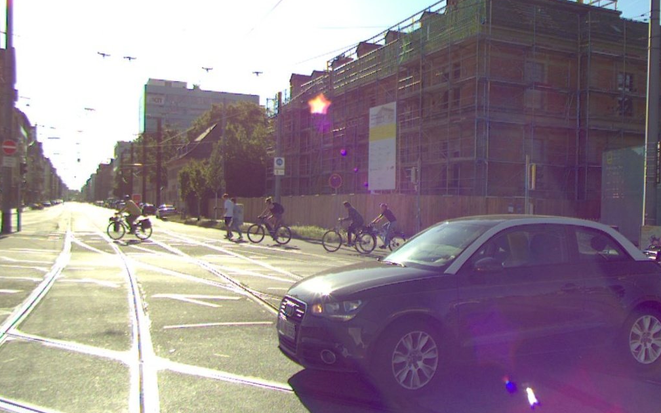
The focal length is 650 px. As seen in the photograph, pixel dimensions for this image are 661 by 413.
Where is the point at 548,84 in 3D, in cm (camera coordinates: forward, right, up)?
(3455, 1192, 639)

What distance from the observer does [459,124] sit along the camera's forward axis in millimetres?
35423

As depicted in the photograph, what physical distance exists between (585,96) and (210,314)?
32.5m

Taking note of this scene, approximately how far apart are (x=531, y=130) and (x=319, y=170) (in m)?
22.9

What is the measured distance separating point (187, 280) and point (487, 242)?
7.63 metres

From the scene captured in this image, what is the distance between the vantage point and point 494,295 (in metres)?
5.28

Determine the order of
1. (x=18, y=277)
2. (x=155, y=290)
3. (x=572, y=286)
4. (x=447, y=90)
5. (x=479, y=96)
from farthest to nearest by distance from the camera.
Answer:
(x=447, y=90) > (x=479, y=96) > (x=18, y=277) > (x=155, y=290) > (x=572, y=286)

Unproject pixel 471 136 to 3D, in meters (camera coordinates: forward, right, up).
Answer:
(34.30, 7.59, 3.60)

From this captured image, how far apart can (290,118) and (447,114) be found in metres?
30.4

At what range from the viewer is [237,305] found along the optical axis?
9324mm

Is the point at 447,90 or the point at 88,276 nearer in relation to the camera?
the point at 88,276

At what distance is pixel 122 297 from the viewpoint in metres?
9.96

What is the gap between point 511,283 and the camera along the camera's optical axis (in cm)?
531

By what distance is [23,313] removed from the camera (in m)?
8.63

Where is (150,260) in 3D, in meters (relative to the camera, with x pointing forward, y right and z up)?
(16.13, -4.29, -1.26)

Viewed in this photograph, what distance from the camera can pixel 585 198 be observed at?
3129cm

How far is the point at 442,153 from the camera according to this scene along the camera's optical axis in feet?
123

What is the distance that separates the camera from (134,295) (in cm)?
1032

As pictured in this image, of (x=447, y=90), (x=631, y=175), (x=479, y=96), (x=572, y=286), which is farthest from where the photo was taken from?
(x=447, y=90)

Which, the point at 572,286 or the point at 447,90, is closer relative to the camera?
the point at 572,286

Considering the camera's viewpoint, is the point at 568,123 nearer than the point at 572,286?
No

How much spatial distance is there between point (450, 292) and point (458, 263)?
0.94ft

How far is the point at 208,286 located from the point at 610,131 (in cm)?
3088
